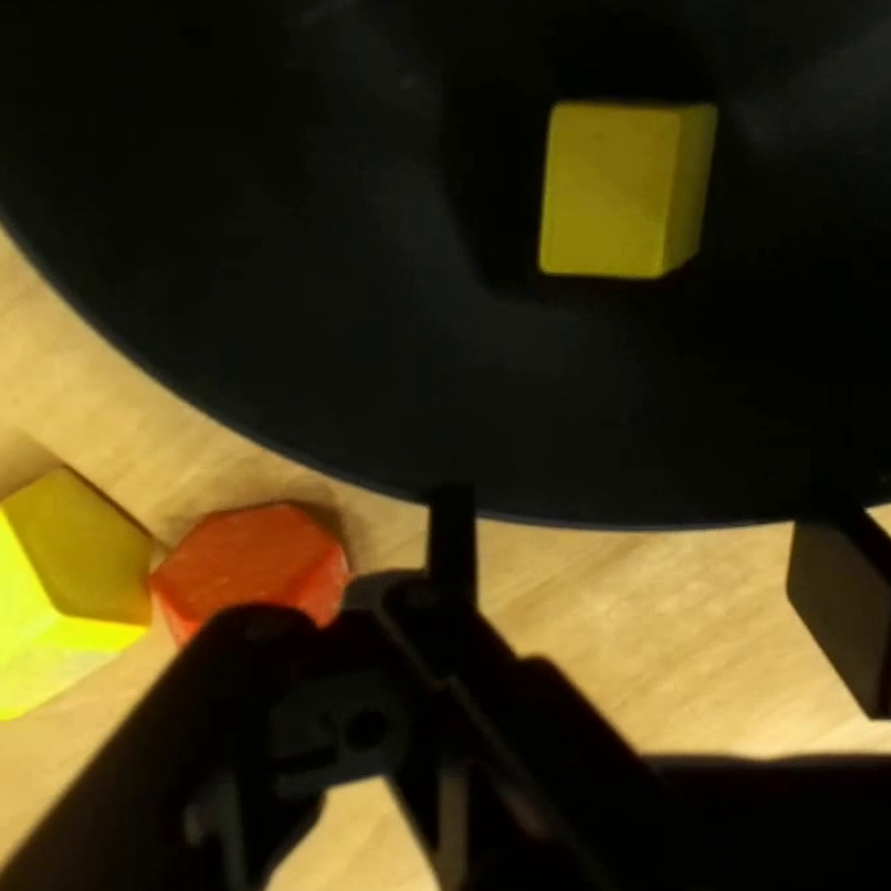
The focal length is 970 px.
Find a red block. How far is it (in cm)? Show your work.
Pixel: (250, 570)
Edge pixels: (149, 585), (346, 556)
Span in the image = √((346 - 149)² + (585 - 556)²) = 199 px
True span ≈ 4.1 cm
Distance = focal length · true span / span in the image = 970 · 4.1 / 199 = 20.0 cm
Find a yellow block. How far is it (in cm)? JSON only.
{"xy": [7, 603], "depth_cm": 18.0}
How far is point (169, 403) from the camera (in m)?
0.198
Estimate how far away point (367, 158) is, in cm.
16.5
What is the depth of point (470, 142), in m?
0.168
